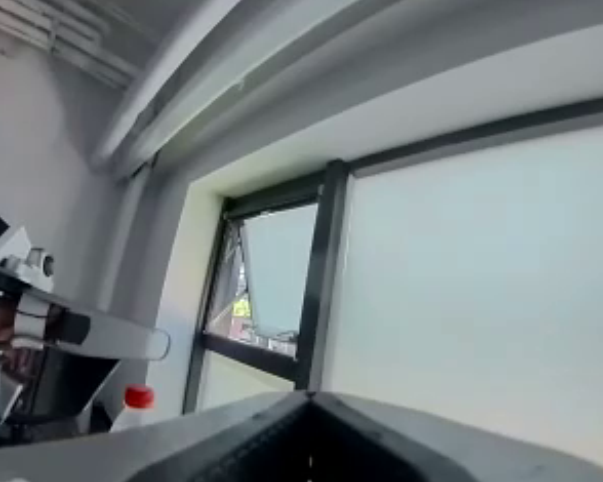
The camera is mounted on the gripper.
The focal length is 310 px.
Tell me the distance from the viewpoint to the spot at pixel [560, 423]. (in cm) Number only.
58.8
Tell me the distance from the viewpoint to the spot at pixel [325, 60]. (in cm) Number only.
104.2
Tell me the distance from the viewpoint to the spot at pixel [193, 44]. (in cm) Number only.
98.1
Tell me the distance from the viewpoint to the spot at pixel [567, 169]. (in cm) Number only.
73.9
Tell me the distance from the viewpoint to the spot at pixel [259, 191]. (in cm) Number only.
172.1
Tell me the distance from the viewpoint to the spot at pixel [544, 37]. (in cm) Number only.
53.1
